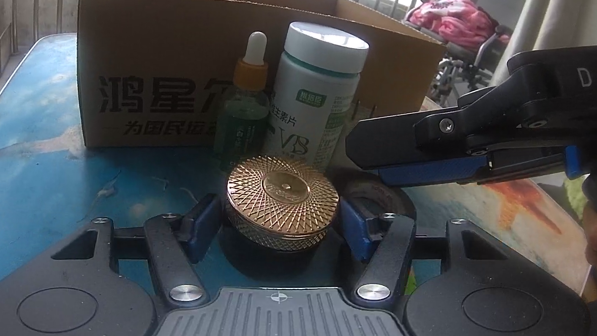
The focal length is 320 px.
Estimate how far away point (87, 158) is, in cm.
18.8
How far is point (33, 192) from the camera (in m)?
0.15
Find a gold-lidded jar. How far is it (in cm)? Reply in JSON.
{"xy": [282, 199], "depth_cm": 13.0}
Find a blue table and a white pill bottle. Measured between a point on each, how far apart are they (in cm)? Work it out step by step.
Blue table: at (39, 170), depth ≈ 16.8 cm
White pill bottle: at (317, 97), depth ≈ 17.8 cm
Gap in the image plane ≈ 19.2 cm
Depth gap = 17.8 − 16.8 = 1.0 cm
Total distance = √(gap in the image plane² + depth gap²) = √(19.2² + 1.0²) = 19.2 cm
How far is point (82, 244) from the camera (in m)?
0.08
